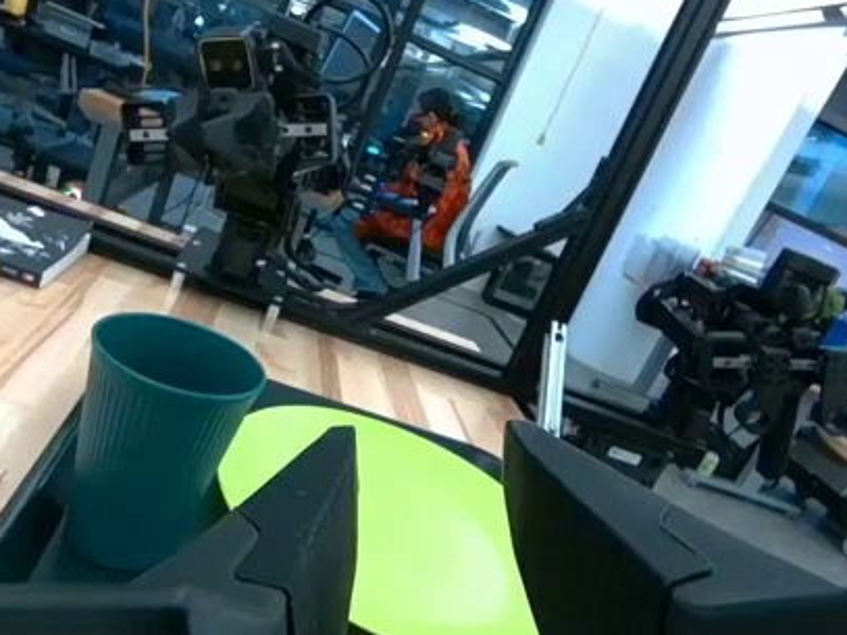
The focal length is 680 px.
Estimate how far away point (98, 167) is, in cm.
212.4
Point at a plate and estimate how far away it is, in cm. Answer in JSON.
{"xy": [440, 596], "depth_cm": 39.7}
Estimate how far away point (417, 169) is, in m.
3.134
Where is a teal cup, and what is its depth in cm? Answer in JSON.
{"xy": [140, 525], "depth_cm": 30.6}
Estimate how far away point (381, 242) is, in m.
3.397
